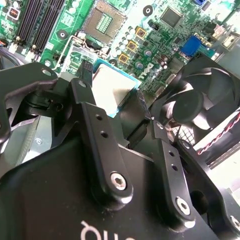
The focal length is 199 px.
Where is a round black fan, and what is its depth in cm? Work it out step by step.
Position in the image: (197, 105)
Endpoints: (179, 125), (224, 69)
Size in the image = sqrt((224 - 179)^2 + (125 - 69)^2) = 72 px
Real size ≈ 6.5 cm
Distance from the camera = focal length * real size / size in the image = 199 * 6.5 / 72 = 18.0 cm
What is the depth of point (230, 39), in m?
0.215
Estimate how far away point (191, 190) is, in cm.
11.0
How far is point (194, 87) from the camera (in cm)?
20.7
